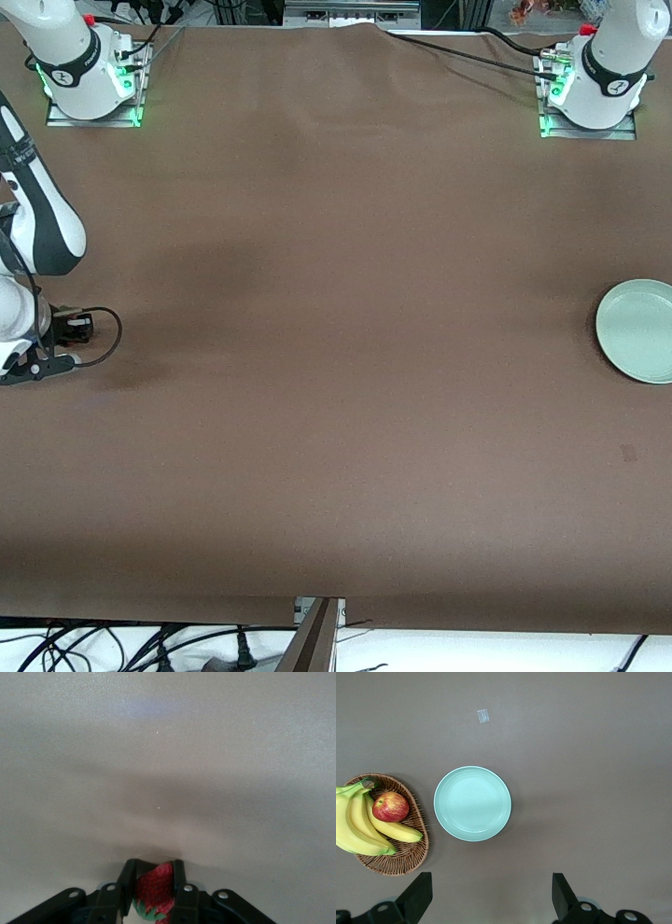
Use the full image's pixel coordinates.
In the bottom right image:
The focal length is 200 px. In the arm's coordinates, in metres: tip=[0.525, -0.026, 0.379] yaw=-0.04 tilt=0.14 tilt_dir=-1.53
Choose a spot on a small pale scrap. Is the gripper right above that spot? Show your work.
Small pale scrap: pixel (483, 716)
Where the gripper would land: (499, 791)
Gap right in the image ≈ -0.035 m
Gap up in the image ≈ 0.187 m
Image right, in the arm's axes = (cos(yaw), sin(yaw)) = (cos(-0.04), sin(-0.04)) = (0.999, -0.040)
Image up, in the arm's axes = (-sin(yaw), cos(yaw)) = (0.040, 0.999)
Move = gap right × image right + gap up × image up = -0.035 × (0.999, -0.040) + 0.187 × (0.040, 0.999) = (-0.027, 0.188) m
New position = tip + move = (0.525, -0.026) + (-0.027, 0.188) = (0.498, 0.162) m
Distance to move = √((-0.027)² + 0.188²) = 0.190 m
Lined up (within 0.02 m)? 0.190 ≥ 0.02, so no
